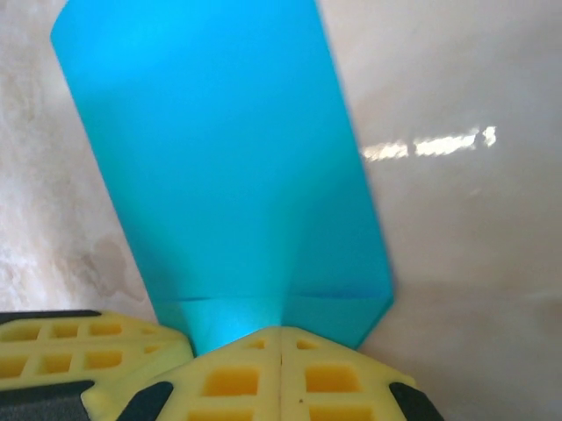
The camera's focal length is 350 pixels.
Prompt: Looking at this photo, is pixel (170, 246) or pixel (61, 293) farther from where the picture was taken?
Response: Pixel (61, 293)

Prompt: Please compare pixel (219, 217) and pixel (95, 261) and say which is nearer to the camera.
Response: Pixel (219, 217)

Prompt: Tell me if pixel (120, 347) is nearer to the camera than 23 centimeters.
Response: Yes

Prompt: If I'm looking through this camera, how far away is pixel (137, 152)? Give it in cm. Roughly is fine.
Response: Around 11 centimeters

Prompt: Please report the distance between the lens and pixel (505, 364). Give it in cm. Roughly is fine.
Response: Around 6 centimeters

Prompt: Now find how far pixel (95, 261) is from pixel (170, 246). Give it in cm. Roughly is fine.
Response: Around 6 centimeters

